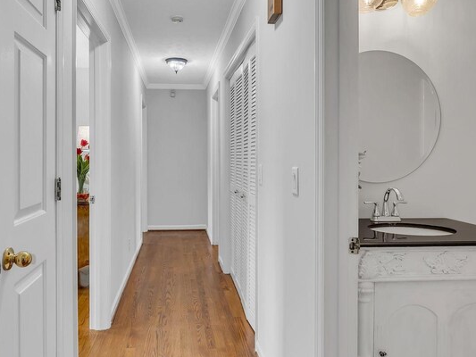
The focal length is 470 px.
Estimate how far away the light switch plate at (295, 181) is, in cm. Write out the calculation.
Edge pixels: (295, 166), (295, 196)
Real span ≈ 12.4 cm
Span in the image = 196 − 166 = 30 px
Depth = focal length × real span ÷ span in the image = 470 × 12.4 ÷ 30 = 194.3 cm
